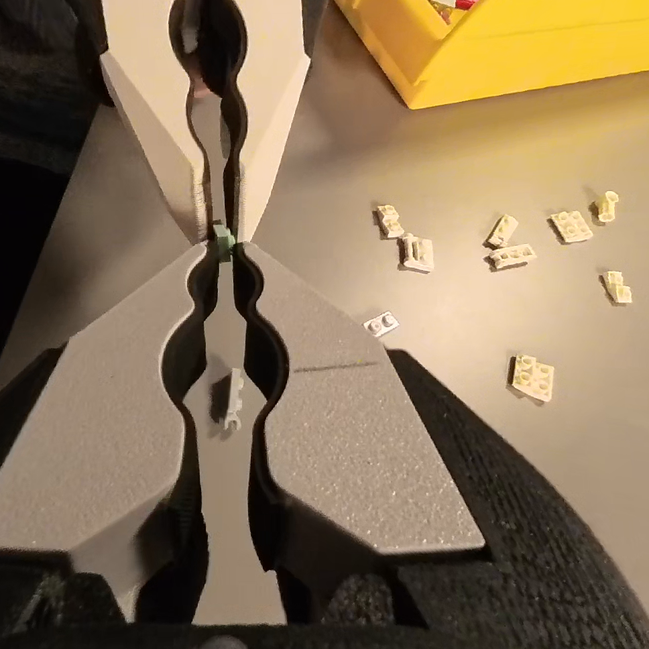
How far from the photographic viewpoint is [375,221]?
264 millimetres

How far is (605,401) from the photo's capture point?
264 millimetres

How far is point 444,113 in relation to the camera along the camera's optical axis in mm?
318

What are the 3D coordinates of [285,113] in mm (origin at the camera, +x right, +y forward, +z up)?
(-13, 159, 64)

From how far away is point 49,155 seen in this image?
966 mm

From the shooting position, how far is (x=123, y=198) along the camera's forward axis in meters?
0.220

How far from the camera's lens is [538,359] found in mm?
262

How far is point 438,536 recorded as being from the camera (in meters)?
0.071

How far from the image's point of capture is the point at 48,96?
1016 millimetres

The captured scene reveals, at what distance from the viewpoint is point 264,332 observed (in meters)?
0.101

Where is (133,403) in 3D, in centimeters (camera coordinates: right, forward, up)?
(-3.1, 8.2, -1.2)
